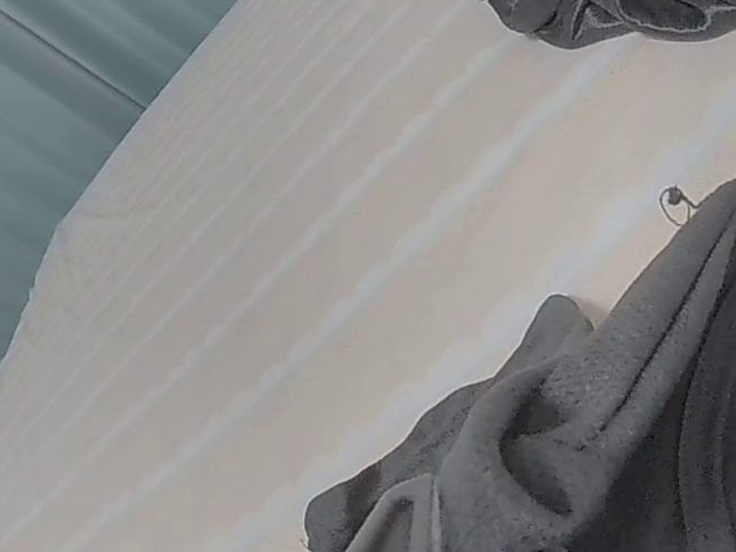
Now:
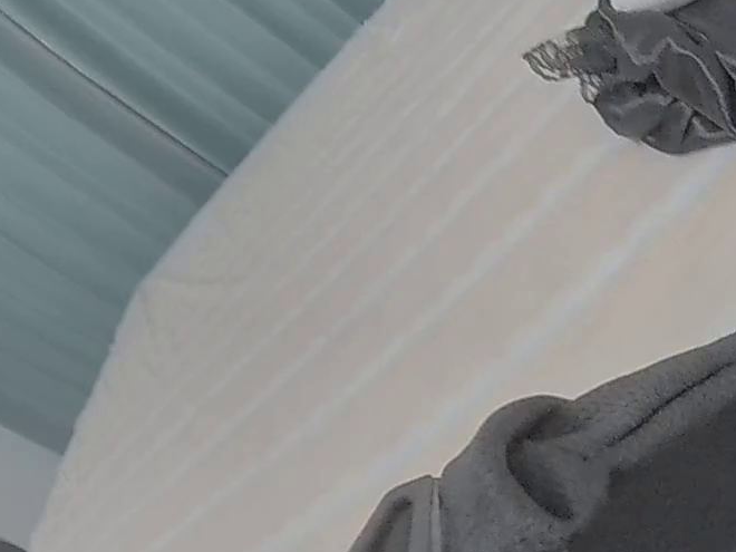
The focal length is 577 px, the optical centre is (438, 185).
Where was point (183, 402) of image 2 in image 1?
[93, 333]
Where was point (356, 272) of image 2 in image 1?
[256, 188]
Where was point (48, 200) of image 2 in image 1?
out of view
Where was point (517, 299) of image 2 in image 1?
[406, 199]
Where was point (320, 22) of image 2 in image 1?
out of view
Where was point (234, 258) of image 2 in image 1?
[146, 187]
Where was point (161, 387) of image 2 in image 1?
[74, 322]
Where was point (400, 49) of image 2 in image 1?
out of view
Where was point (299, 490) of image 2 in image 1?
[194, 408]
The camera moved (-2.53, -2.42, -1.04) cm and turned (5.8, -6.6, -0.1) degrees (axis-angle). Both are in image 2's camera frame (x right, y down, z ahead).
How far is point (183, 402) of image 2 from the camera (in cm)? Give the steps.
In image 1: (93, 333)
Lens distortion: too large to triangulate
Depth by eye ≈ 63.2 cm
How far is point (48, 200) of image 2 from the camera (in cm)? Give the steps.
In image 1: out of view, so can't triangulate
Depth by eye ≈ 156.9 cm
